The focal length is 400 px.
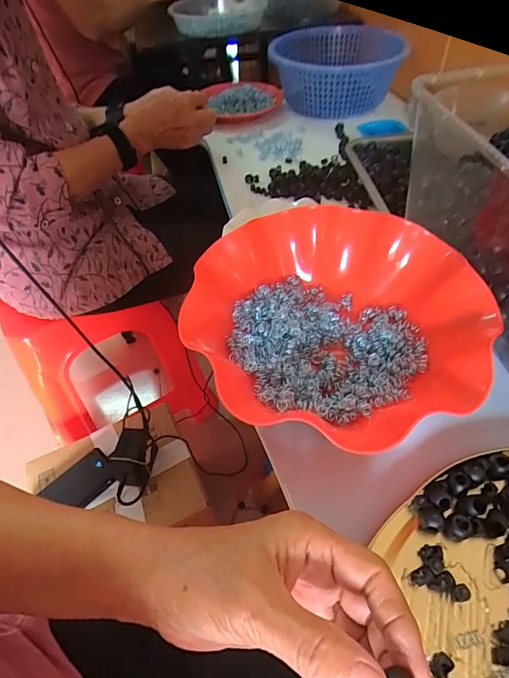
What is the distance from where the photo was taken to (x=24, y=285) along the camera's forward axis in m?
0.643

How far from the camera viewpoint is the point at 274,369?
308mm

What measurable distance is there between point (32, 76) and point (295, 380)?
662mm

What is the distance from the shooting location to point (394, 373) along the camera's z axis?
12.65 inches

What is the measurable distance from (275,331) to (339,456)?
109mm

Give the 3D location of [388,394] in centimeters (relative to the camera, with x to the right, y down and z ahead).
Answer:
(10.3, 4.3, 31.0)

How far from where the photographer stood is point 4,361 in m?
1.477

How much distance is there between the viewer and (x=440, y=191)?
388 mm

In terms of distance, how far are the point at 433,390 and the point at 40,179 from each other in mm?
542

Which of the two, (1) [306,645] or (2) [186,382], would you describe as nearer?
(1) [306,645]

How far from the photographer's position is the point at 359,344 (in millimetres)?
347

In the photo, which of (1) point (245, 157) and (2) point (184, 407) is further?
(2) point (184, 407)

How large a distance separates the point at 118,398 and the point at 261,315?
37.74 inches

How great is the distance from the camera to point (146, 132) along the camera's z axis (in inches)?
23.70

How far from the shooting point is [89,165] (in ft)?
2.036

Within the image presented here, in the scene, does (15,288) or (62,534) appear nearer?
(62,534)

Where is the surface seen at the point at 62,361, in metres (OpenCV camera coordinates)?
(-0.380, 0.045, 0.799)

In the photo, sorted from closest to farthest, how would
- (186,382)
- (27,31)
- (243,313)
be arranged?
(243,313) → (27,31) → (186,382)

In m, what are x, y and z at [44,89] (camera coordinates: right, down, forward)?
(-0.335, -0.399, 0.646)

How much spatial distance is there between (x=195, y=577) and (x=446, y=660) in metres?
0.150

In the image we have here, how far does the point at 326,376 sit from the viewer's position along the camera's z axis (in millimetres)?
324

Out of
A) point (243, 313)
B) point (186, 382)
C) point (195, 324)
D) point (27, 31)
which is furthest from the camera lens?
point (186, 382)

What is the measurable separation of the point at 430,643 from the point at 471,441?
0.456ft
